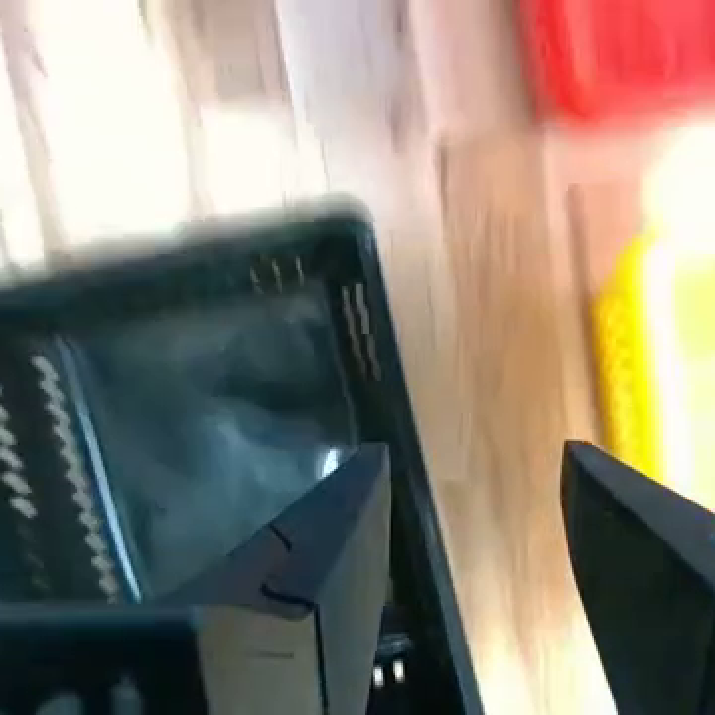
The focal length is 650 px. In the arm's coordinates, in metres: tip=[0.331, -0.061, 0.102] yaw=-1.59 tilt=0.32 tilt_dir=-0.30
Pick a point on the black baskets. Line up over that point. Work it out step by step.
Black baskets: at (151, 437)
Spot straight below the gripper: (421, 394)
Error right in the picture ≈ -0.090 m
Error up in the picture ≈ -0.013 m
Picture right, in the arm's axes = (cos(yaw), sin(yaw)) = (cos(-1.59), sin(-1.59)) = (-0.019, -1.000)
Picture up, in the arm's axes = (-sin(yaw), cos(yaw)) = (1.000, -0.019)
Move = error right · picture right + error up · picture up = -0.090 · (-0.019, -1.000) + (-0.013) · (1.000, -0.019) = (-0.011, 0.090) m
Goal = tip + move = (0.331, -0.061) + (-0.011, 0.090) = (0.320, 0.029) m
Distance to move = √((-0.011)² + 0.090²) = 0.091 m
Lined up already (within 0.02 m)? 0.091 ≥ 0.02, so no
